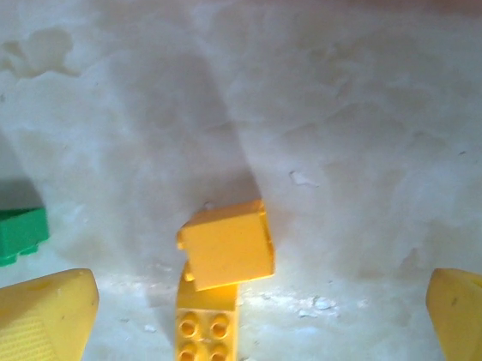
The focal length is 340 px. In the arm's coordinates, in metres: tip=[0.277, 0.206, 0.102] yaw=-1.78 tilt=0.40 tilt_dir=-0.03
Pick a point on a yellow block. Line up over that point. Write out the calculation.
Yellow block: pixel (226, 245)
Spot straight below the gripper: (274, 213)
Error right in the image ≈ -0.022 m
Error up in the image ≈ -0.009 m
Image right, in the arm's axes = (cos(yaw), sin(yaw)) = (cos(-1.78), sin(-1.78)) = (-0.208, -0.978)
Image up, in the arm's axes = (-sin(yaw), cos(yaw)) = (0.978, -0.208)
Move = error right * image right + error up * image up = -0.022 * (-0.208, -0.978) + (-0.009) * (0.978, -0.208) = (-0.004, 0.023) m
New position = tip + move = (0.277, 0.206) + (-0.004, 0.023) = (0.273, 0.229) m
Distance to move = sqrt((-0.004)^2 + 0.023^2) = 0.023 m
Lined up before moving (within 0.02 m)? 0.023 >= 0.02, so no
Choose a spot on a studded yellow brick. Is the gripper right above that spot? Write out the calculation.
Studded yellow brick: pixel (205, 327)
Spot straight below the gripper: (274, 213)
Error right in the image ≈ -0.035 m
Error up in the image ≈ -0.056 m
Image right, in the arm's axes = (cos(yaw), sin(yaw)) = (cos(-1.78), sin(-1.78)) = (-0.208, -0.978)
Image up, in the arm's axes = (-sin(yaw), cos(yaw)) = (0.978, -0.208)
Move = error right * image right + error up * image up = -0.035 * (-0.208, -0.978) + (-0.056) * (0.978, -0.208) = (-0.047, 0.046) m
New position = tip + move = (0.277, 0.206) + (-0.047, 0.046) = (0.230, 0.252) m
Distance to move = sqrt((-0.047)^2 + 0.046^2) = 0.066 m
Lined up (within 0.02 m)? 0.066 >= 0.02, so no
